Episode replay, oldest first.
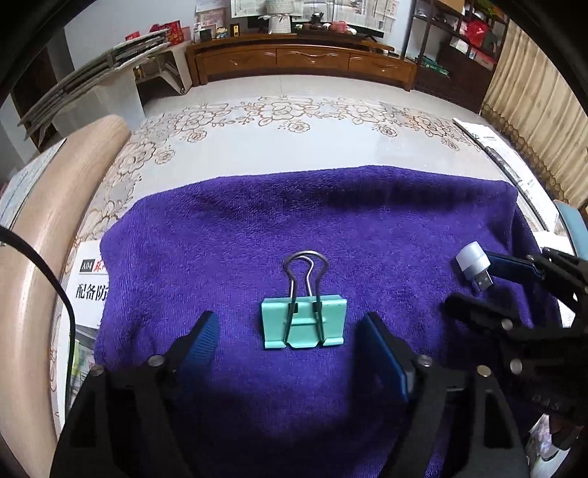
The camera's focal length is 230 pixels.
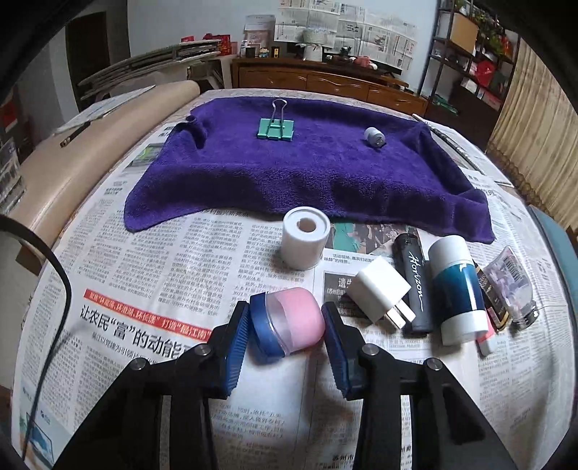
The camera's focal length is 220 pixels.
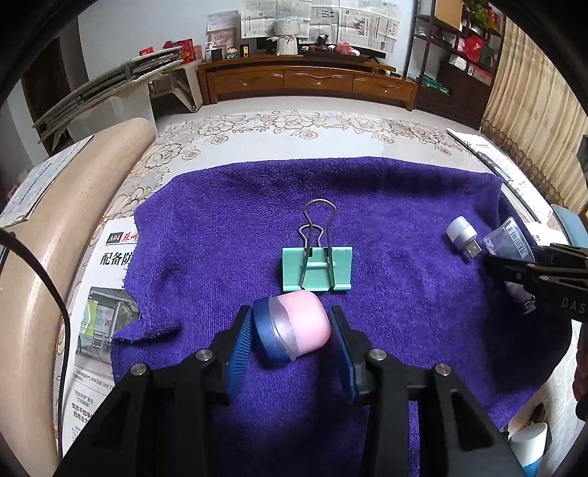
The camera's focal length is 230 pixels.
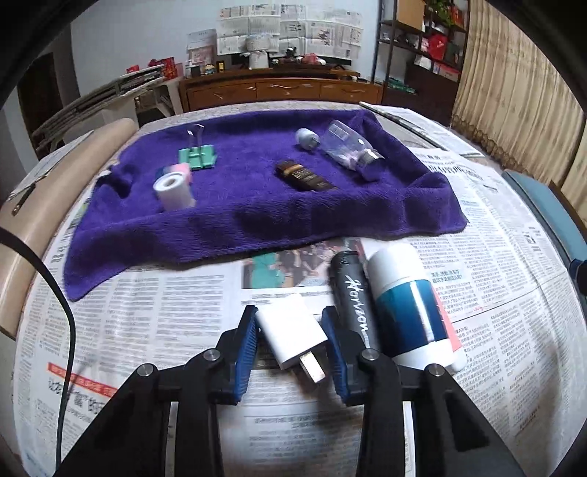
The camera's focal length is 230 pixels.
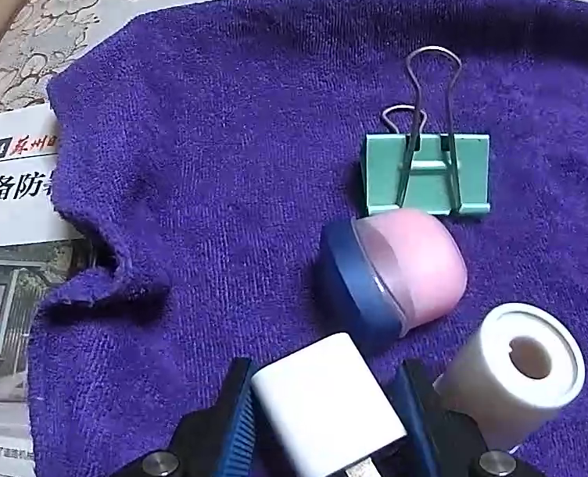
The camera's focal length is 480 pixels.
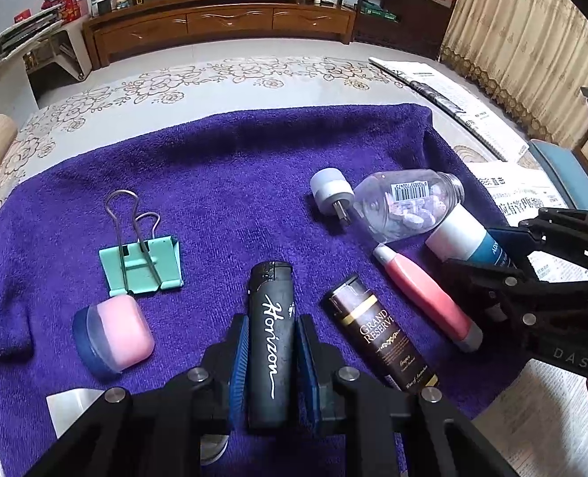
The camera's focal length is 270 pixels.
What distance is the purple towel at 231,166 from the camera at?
about 7.0 inches
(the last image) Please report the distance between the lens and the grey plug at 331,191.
about 6.0 inches
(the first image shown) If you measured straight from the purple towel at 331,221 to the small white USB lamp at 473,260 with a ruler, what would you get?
about 4.2 inches
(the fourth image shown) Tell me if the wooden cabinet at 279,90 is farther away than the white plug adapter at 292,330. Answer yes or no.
yes
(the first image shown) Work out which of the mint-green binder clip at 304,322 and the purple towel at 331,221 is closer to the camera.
the mint-green binder clip
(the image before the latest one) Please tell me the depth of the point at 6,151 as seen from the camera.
about 7.3 inches
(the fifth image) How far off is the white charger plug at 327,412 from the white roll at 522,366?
about 1.8 inches
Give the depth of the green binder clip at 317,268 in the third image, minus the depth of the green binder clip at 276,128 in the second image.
-4.3 inches
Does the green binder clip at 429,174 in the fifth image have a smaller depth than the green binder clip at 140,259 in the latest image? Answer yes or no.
no
